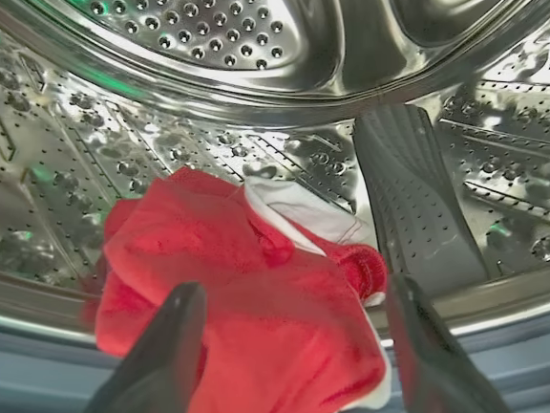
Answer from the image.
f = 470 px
Find the depth of the spot at (x=131, y=260). (Unit: millimetres) Return JSON.
=> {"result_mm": 149}
Estimate depth: the spot at (x=31, y=177). (Unit: millimetres) Return JSON.
=> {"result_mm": 283}
Between the spot at (x=131, y=260) and the spot at (x=31, y=177), how far is it (millimetres)? Return JSON.
=> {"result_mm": 170}
Need depth of the spot at (x=76, y=372) from the camera. (Unit: millimetres) Return JSON.
=> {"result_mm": 144}
From the camera, how far is the spot at (x=485, y=400) (millimetres)? Return JSON.
=> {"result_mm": 67}
